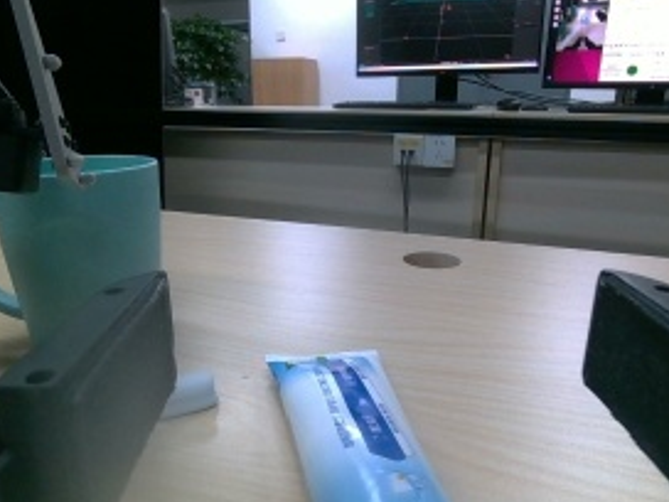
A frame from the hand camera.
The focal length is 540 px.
[request] how far away is the point at (266, 414) from the camera in this shot
In meters, please.
[reply] Approximately 0.24 metres.
[request] which of the point at (281, 239) and the point at (151, 126) does the camera see from farther away
[reply] The point at (151, 126).
[request] If I'm looking through this camera, how far away is the point at (542, 178)? In meters, please.
[reply] Approximately 1.39 metres.
[request] Along the viewing direction, how far away is the point at (320, 47)? In meters, please.
[reply] Approximately 4.25 metres.
[request] whats closer to the camera the point at (397, 6) or the point at (217, 306)
[reply] The point at (217, 306).
